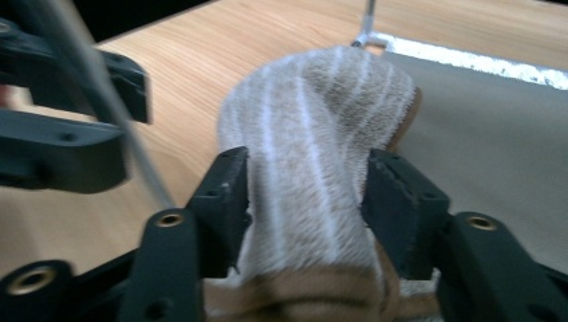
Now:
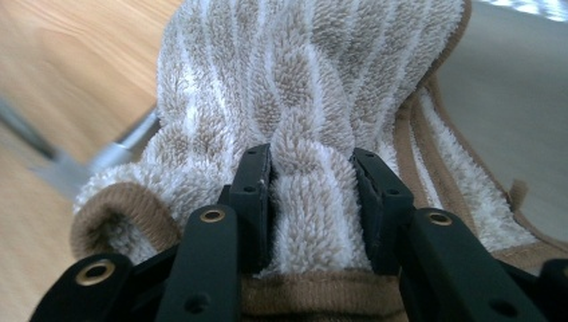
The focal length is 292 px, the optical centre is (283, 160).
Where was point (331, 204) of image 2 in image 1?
moved
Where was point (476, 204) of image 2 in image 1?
out of view
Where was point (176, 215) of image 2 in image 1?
out of view
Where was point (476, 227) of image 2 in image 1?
out of view
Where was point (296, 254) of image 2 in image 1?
moved
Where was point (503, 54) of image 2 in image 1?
out of view
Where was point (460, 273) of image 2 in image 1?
on the gripper
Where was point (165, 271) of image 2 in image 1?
on the gripper
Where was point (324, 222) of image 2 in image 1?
moved
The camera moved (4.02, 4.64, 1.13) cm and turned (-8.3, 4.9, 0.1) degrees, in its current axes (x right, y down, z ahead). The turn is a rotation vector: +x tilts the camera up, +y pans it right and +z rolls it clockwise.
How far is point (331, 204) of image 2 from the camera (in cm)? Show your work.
Same point in image 1: it moved, so can't triangulate
Estimated depth: about 8.1 cm
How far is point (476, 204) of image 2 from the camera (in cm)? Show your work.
Same point in image 1: out of view, so can't triangulate
Estimated depth: about 10.3 cm
